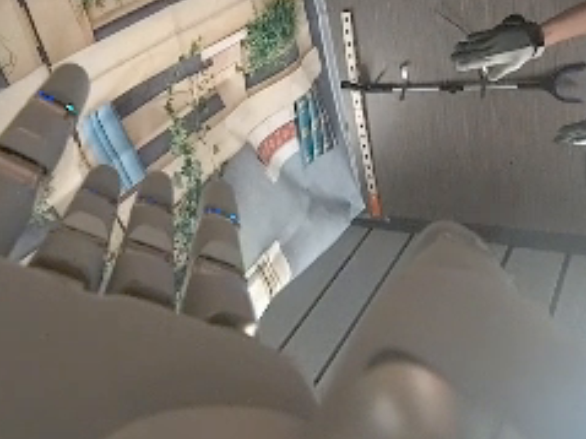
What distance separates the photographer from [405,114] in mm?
2400

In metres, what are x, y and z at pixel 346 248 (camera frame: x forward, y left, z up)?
(2.646, -0.236, -0.118)

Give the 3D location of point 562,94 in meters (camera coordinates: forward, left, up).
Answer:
(2.103, -0.968, 0.434)

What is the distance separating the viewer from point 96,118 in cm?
73.2

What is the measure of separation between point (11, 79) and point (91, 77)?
0.127m

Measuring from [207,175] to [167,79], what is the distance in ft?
0.533

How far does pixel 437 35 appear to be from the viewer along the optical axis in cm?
218.3

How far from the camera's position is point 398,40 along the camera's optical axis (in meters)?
2.250

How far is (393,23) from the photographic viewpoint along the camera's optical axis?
2223 millimetres

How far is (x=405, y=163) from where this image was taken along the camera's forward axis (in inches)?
99.70

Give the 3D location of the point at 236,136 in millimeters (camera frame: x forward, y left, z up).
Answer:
(968, 106, 142)

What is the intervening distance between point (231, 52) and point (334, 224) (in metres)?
0.457

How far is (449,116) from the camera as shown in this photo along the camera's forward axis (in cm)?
232.7

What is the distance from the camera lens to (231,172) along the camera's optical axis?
94.8cm

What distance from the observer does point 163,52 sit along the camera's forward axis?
0.806 metres
